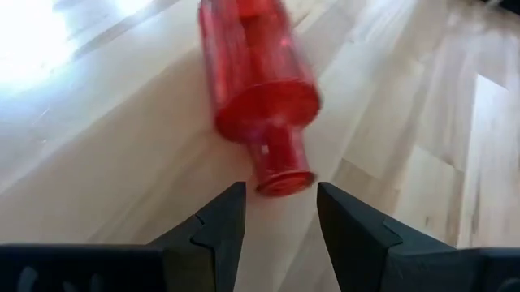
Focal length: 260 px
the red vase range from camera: 0.114 metres
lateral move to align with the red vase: left 0.010 metres
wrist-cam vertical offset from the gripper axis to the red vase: up 0.041 metres
